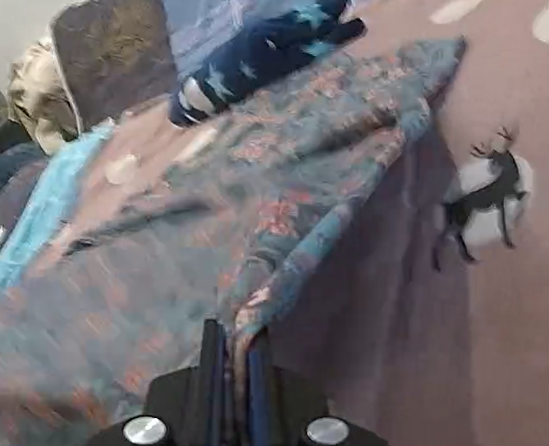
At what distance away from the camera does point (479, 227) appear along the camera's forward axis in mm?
283

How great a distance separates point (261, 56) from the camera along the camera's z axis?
2.087ft

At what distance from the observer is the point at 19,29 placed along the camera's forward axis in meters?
1.792

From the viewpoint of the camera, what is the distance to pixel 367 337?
27.1cm

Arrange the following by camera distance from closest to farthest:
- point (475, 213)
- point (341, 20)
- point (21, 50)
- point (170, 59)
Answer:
1. point (475, 213)
2. point (341, 20)
3. point (170, 59)
4. point (21, 50)

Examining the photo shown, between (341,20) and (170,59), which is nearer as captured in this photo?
(341,20)

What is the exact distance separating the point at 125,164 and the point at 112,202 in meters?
0.135

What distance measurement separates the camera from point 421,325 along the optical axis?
25.7 centimetres

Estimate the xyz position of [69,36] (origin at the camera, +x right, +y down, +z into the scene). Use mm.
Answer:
(-710, -652, 1569)

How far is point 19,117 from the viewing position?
1.740 m

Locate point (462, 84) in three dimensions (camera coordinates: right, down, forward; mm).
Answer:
(161, -115, 395)

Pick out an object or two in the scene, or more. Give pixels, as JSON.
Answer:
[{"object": "cloth", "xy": [279, 176]}]

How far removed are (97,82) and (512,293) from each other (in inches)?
62.39

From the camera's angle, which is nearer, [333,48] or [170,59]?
[333,48]

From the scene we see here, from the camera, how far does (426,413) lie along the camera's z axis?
0.217 metres

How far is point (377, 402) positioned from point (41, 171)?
3.927 feet

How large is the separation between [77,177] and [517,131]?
944 mm

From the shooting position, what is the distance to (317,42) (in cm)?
67.1
